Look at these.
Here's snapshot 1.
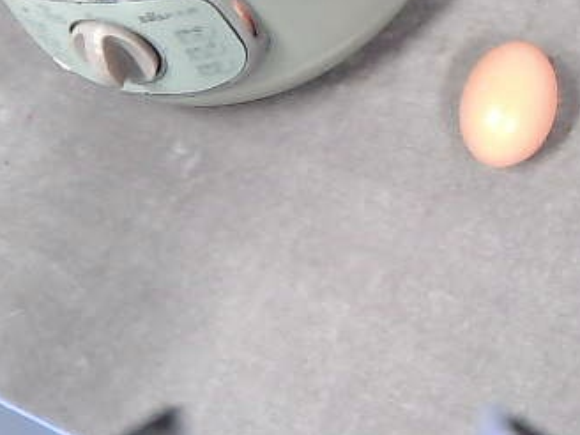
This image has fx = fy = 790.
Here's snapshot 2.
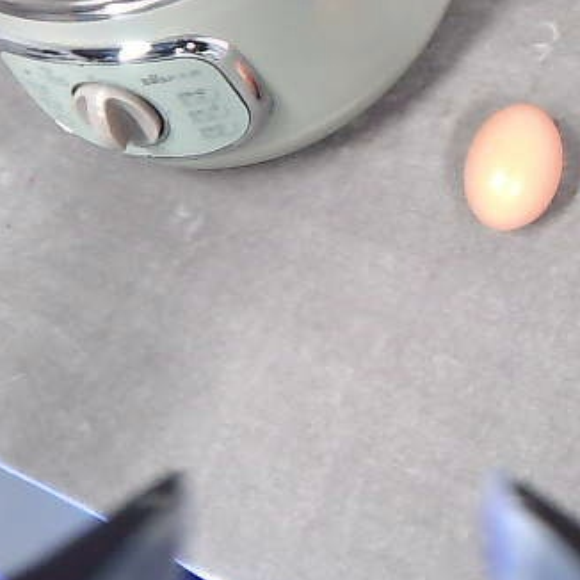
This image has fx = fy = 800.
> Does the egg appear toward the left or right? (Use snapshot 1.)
right
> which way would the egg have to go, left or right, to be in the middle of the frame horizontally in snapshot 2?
left
